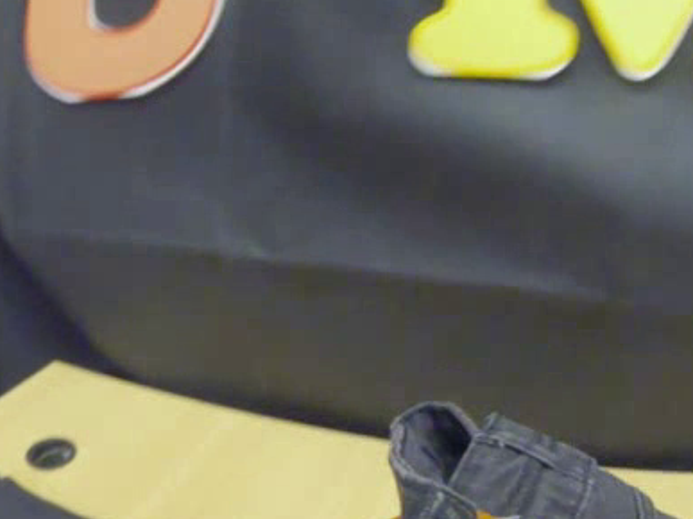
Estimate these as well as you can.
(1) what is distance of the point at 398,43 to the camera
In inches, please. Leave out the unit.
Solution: 16.7
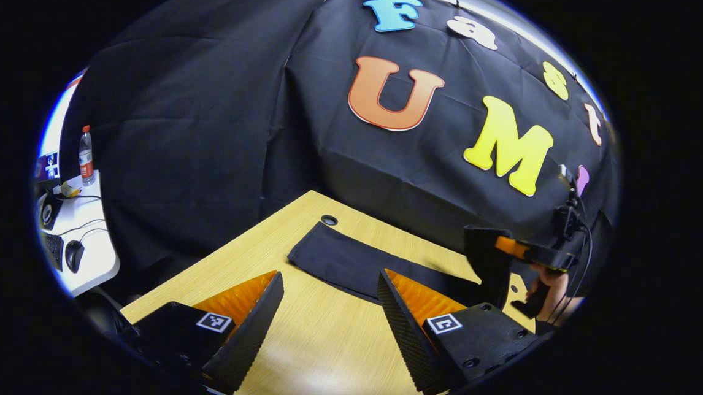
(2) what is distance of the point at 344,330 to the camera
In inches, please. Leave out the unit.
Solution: 9.9
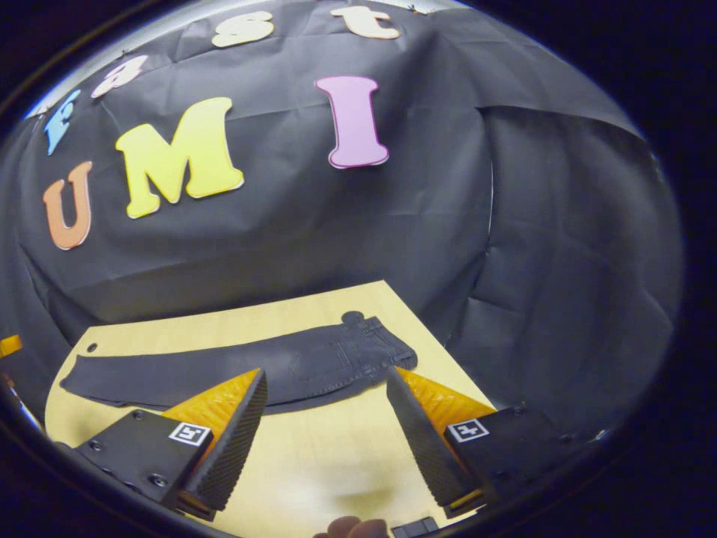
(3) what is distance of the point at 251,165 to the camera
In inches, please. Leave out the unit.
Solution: 16.6
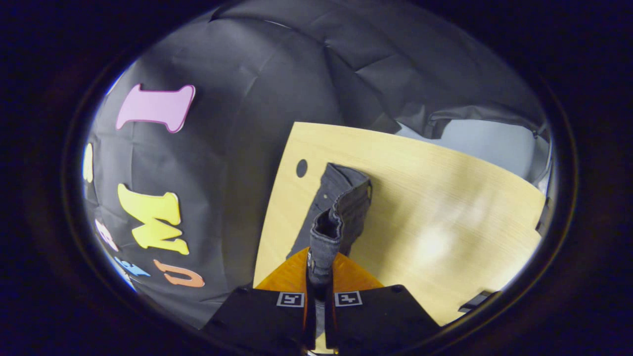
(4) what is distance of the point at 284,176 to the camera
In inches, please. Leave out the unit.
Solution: 21.5
